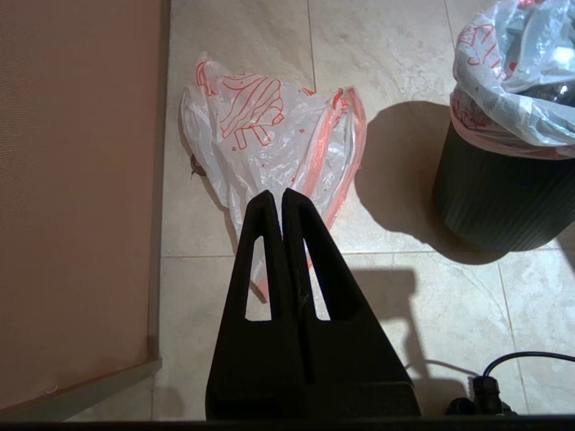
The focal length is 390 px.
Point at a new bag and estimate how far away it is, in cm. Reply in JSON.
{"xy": [273, 126], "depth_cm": 64.3}
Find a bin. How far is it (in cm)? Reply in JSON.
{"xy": [506, 198], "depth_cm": 51.9}
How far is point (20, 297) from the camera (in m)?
0.31
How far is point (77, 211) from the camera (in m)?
0.40
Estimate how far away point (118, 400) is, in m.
0.63
